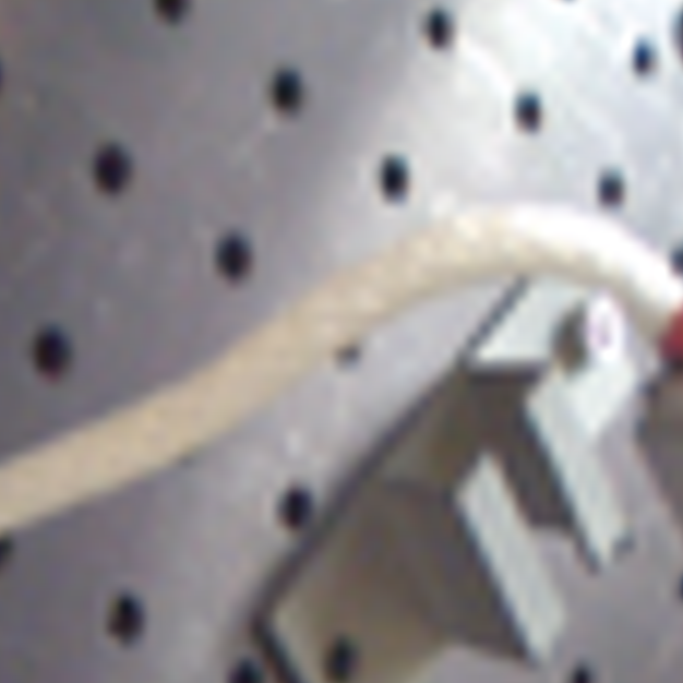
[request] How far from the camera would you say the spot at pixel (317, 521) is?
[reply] 22 centimetres
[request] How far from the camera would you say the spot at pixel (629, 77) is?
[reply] 26 centimetres
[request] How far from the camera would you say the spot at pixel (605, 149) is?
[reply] 26 centimetres
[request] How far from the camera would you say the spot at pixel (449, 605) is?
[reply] 22 centimetres
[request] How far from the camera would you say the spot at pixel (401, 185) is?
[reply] 23 centimetres
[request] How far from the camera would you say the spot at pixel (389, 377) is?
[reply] 23 centimetres
